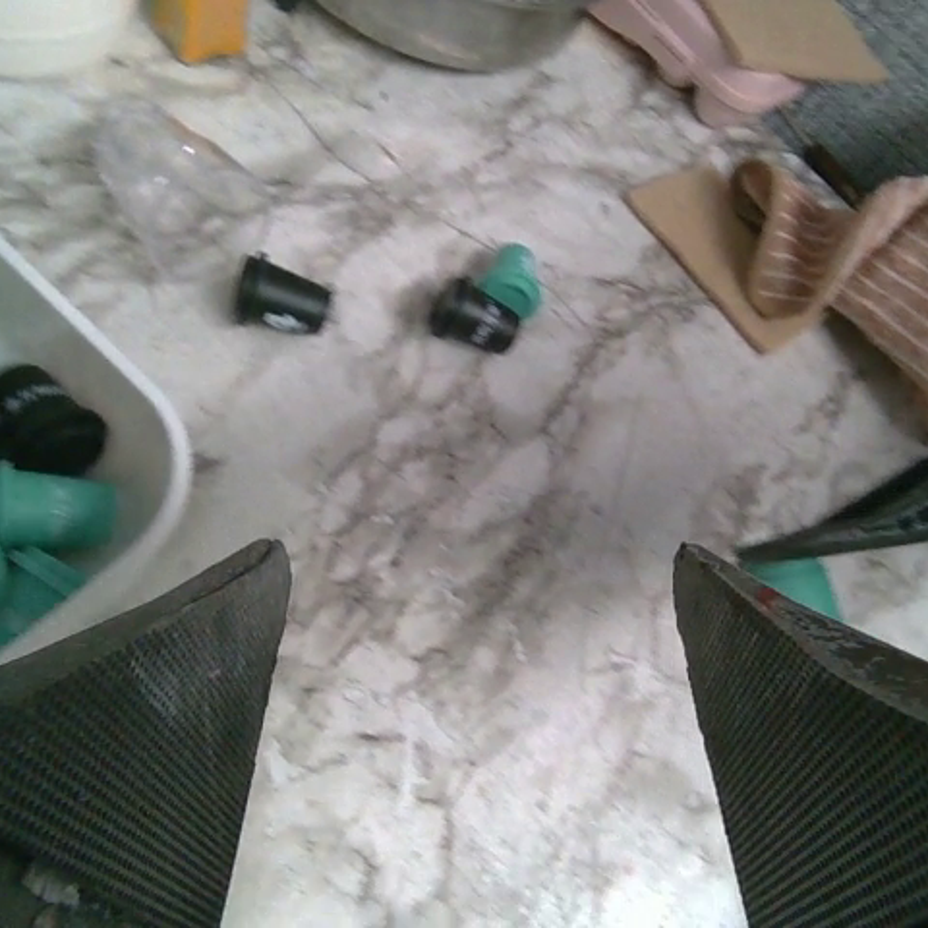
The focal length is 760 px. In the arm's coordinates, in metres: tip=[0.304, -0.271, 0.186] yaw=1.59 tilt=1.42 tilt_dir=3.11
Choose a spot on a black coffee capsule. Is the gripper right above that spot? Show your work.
Black coffee capsule: pixel (468, 318)
Spot straight below the gripper: (316, 731)
Offset right in the image ≈ 0.050 m
Offset up in the image ≈ 0.203 m
Image right, in the arm's axes = (cos(yaw), sin(yaw)) = (cos(1.59), sin(1.59)) = (-0.019, 1.000)
Image up, in the arm's axes = (-sin(yaw), cos(yaw)) = (-1.000, -0.019)
Move = offset right × image right + offset up × image up = 0.050 × (-0.019, 1.000) + 0.203 × (-1.000, -0.019) = (-0.204, 0.046) m
New position = tip + move = (0.304, -0.271) + (-0.204, 0.046) = (0.100, -0.225) m
Length of the move = √((-0.204)² + 0.046²) = 0.209 m
Lined up (within 0.02 m)? 0.209 ≥ 0.02, so no
